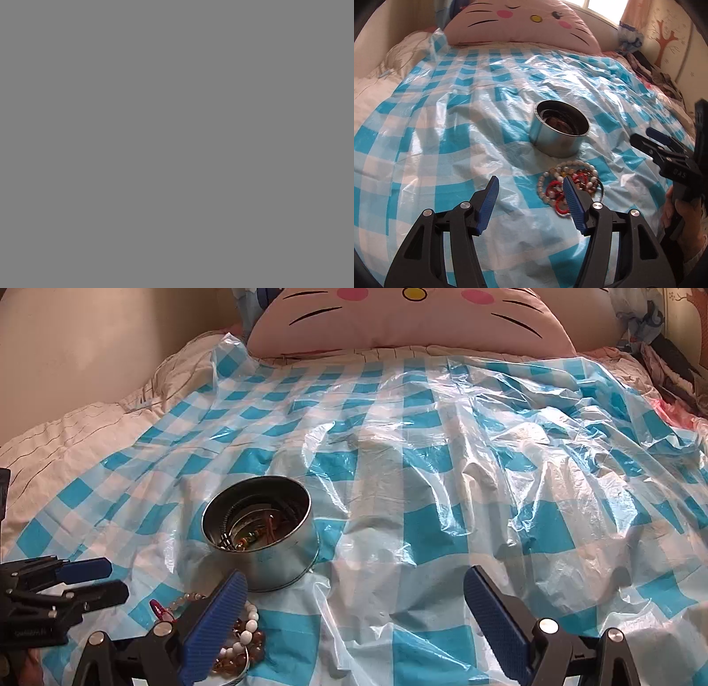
Work out how far the round metal tin at [561, 136] is from the camera's viewpoint. Round it. Tell me briefly.

The estimated depth of the round metal tin at [561, 136] from the camera is 7 in.

What depth does the camera see the point at [493, 124] at? Round it. Tell me briefly.

From where the picture was taken, the point at [493, 124] is about 9 in away.

Work out how far the blue-and-white checked plastic sheet at [442, 132] is from the camera's viewpoint. Round it. Tell me briefly.

The blue-and-white checked plastic sheet at [442, 132] lies at roughly 8 in from the camera.

